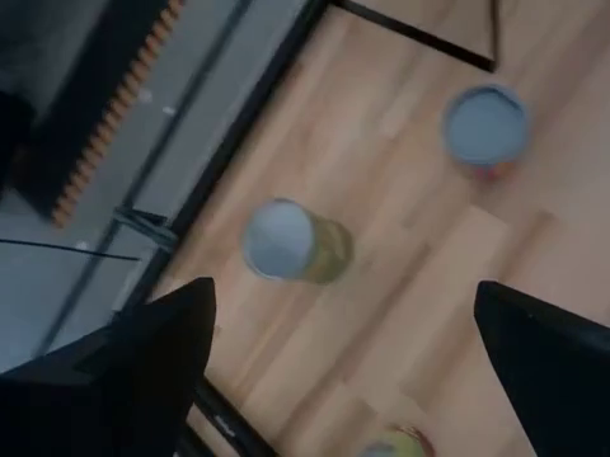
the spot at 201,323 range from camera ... 0.10 metres
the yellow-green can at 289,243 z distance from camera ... 0.33 metres
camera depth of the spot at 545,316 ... 0.08 metres
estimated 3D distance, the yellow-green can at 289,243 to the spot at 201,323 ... 0.24 metres
